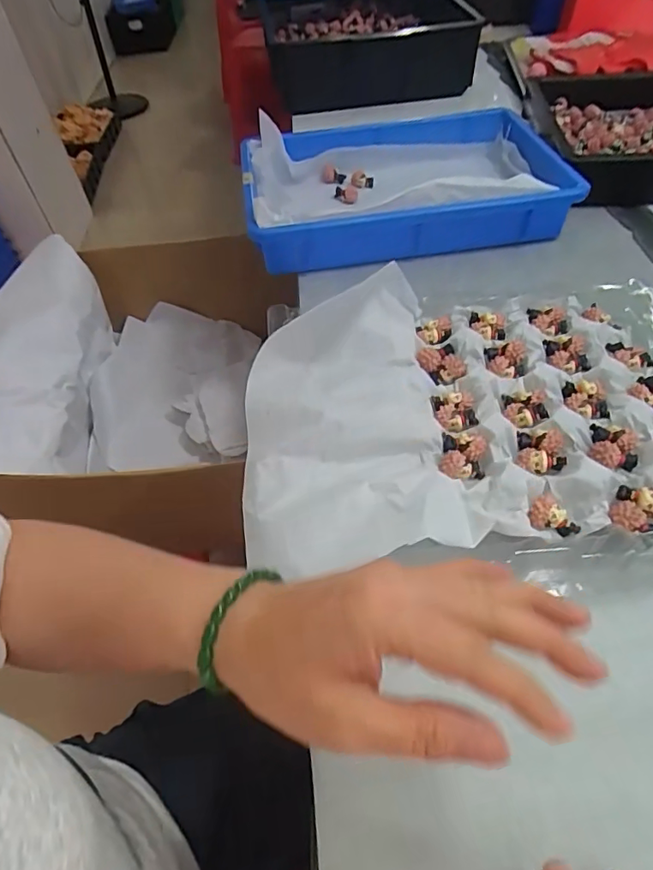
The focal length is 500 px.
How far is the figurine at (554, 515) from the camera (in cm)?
32.1
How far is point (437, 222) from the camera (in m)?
0.576
